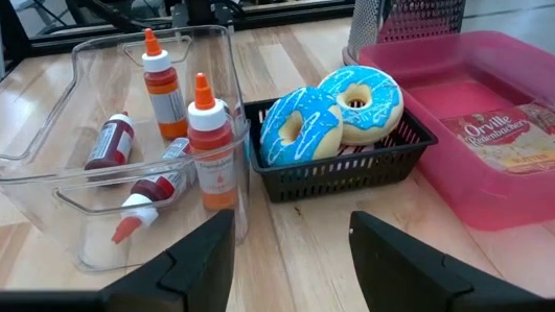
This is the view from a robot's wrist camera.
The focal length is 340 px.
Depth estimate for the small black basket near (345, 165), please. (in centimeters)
28.8 cm
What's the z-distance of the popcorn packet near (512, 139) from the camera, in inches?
13.5 in
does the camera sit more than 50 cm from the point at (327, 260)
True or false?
false
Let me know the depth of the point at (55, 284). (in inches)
9.7 in
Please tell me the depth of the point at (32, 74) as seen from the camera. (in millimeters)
579 mm
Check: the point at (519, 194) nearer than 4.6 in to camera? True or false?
false
